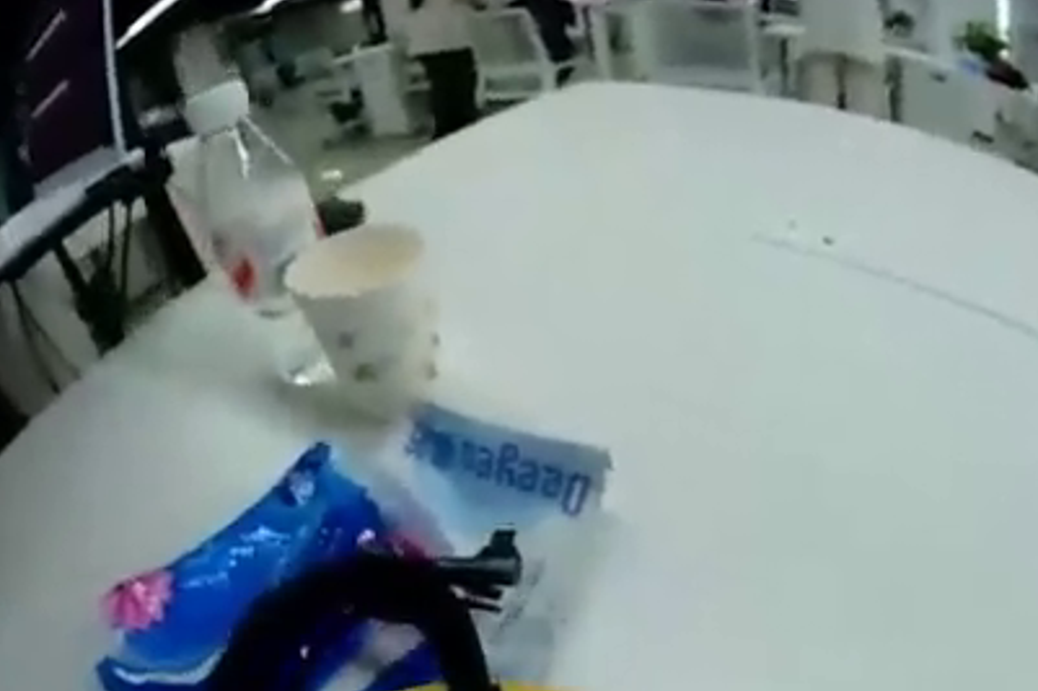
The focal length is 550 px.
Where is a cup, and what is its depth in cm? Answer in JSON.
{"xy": [358, 283], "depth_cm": 22.7}
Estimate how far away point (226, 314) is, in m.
0.42
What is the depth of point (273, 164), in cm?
24.5
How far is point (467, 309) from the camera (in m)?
0.34
